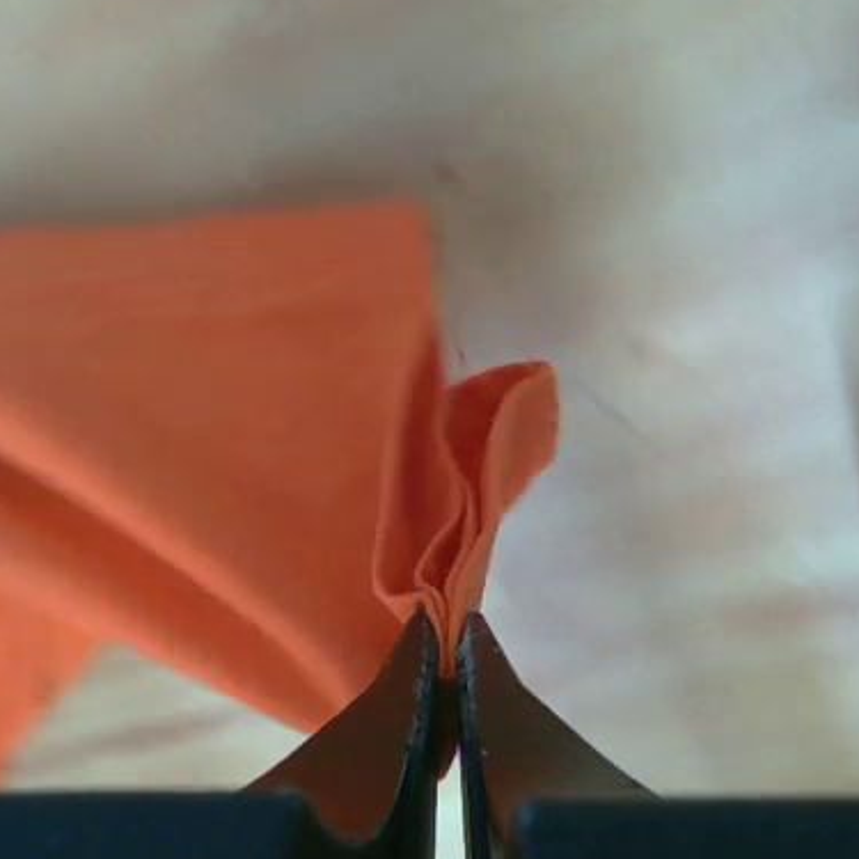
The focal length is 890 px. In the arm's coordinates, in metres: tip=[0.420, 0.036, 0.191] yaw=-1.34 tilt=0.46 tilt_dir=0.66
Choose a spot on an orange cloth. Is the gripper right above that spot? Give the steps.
Orange cloth: at (184, 443)
Spot straight below the gripper: (559, 353)
Error right in the picture ≈ -0.125 m
Error up in the picture ≈ -0.029 m
Picture right, in the arm's axes = (cos(yaw), sin(yaw)) = (cos(-1.34), sin(-1.34)) = (0.229, -0.973)
Picture up, in the arm's axes = (-sin(yaw), cos(yaw)) = (0.973, 0.229)
Move = error right · picture right + error up · picture up = -0.125 · (0.229, -0.973) + (-0.029) · (0.973, 0.229) = (-0.057, 0.115) m
Target = tip + move = (0.420, 0.036) + (-0.057, 0.115) = (0.363, 0.151) m
Length of the move = √((-0.057)² + 0.115²) = 0.128 m
Lined up (within 0.02 m)? 0.128 ≥ 0.02, so no
